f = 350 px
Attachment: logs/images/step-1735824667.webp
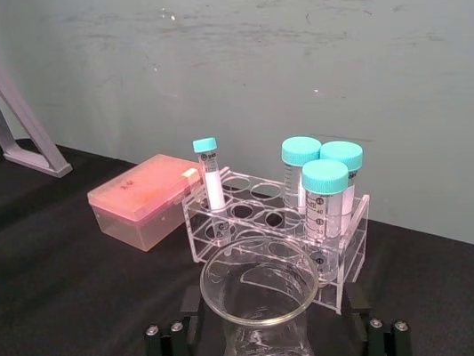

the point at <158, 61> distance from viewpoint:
827 mm.
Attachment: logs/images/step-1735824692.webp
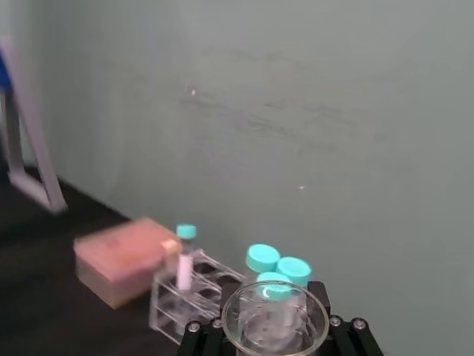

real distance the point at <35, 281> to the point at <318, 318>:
437 mm.
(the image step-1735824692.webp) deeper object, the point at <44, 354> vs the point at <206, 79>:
The point at <206, 79>.
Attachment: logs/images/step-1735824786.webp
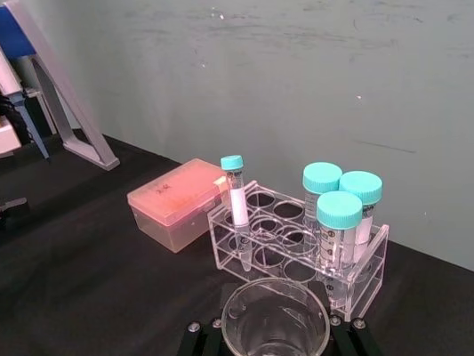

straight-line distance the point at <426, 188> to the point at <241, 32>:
487 mm.
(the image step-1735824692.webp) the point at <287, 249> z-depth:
790 mm.
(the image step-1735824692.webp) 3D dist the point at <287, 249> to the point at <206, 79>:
432 mm.
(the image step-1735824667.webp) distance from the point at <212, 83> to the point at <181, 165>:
387 mm.
